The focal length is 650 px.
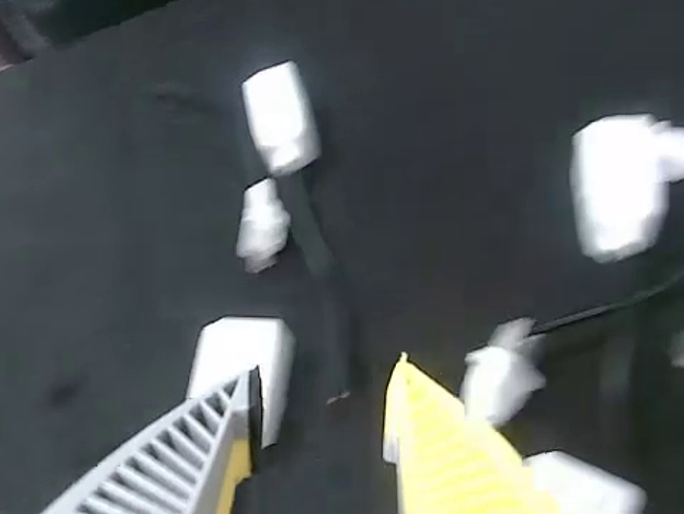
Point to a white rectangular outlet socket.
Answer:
(240, 358)

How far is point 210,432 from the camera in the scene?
4.22 inches

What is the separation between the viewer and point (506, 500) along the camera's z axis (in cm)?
9.8

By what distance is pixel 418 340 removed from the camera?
0.271 meters

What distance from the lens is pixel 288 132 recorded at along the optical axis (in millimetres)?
335

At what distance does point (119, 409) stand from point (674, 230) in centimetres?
24.5

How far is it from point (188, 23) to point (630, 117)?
271mm

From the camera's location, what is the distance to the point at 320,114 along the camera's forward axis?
0.354 m

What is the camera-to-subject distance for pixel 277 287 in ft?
0.986

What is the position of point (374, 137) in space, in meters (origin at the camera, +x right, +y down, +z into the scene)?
(0.017, -0.061, 0.337)

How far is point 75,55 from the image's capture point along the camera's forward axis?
0.434m

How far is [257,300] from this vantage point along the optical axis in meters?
0.299

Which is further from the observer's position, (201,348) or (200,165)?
(200,165)

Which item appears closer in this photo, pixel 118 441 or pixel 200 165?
pixel 118 441

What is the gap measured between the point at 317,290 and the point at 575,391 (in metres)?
0.113

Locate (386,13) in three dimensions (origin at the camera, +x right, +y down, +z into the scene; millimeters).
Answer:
(25, -140, 385)

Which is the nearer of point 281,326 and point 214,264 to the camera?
point 281,326

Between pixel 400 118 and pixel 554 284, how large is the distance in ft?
0.394
